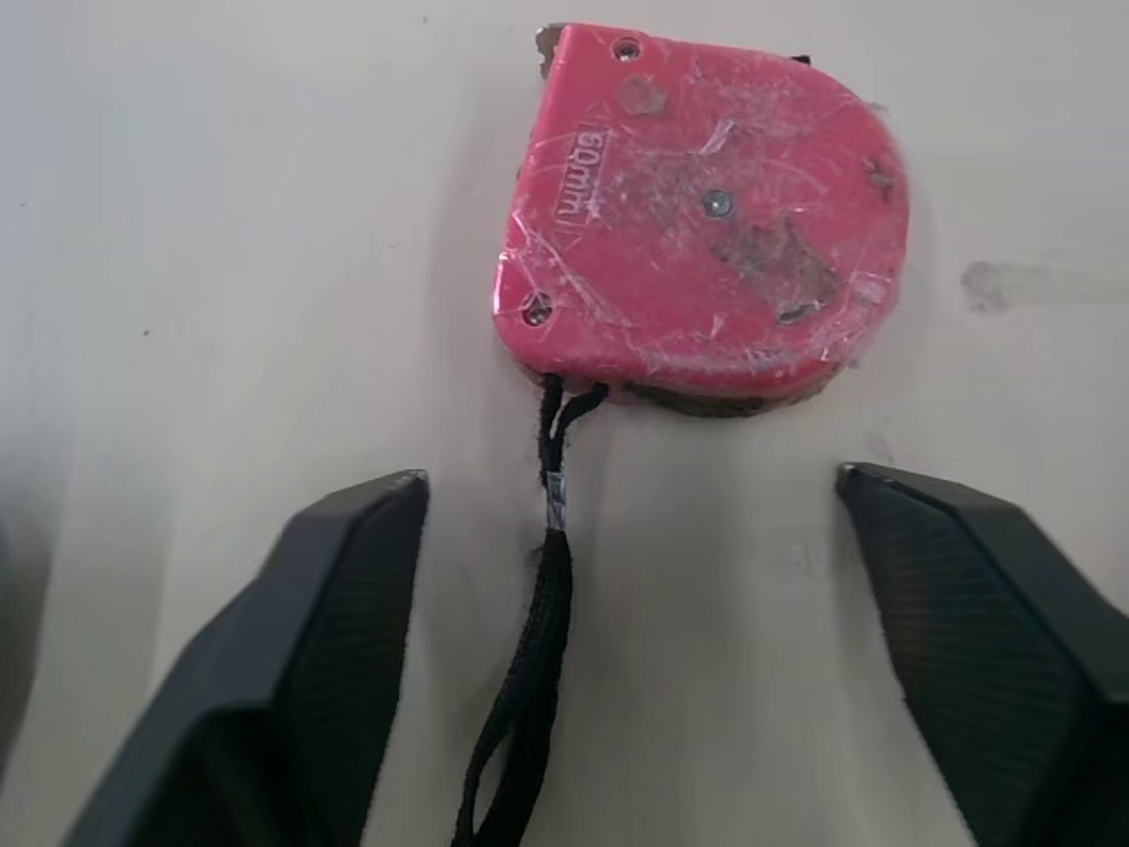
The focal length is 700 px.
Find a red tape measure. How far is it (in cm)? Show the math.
Pixel: (706, 230)
Edges: (515, 190), (903, 258)
Size in the image = sqrt((903 - 515)**2 + (258 - 190)**2) = 394 px
Actual size ~ 5.8 cm
Depth = focal length * actual size / size in the image = 700 * 5.8 / 394 = 10.3 cm
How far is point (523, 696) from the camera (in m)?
0.093
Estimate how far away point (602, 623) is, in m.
0.101
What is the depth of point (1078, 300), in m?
0.115
